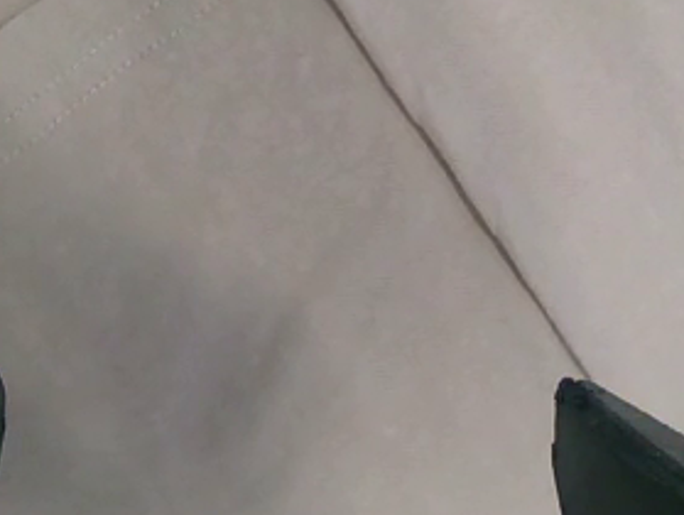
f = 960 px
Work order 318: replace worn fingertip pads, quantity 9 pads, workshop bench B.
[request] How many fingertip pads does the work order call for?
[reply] 9 pads
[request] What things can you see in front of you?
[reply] A light greyish-beige fabric with a seam and stitching, and dark gripper fingertips at the edges.
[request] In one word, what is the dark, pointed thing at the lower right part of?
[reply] Gripper
[request] Where along the depth axis is the tan cloth at (342, 177), counting from the camera in metres? Just the number.
[reply] 0.241
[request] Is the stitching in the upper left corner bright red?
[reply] No, it's pale.
[request] In terms of distance to the camera, which is greater: pixel (543, 226) or pixel (182, 266)?
[reply] pixel (543, 226)
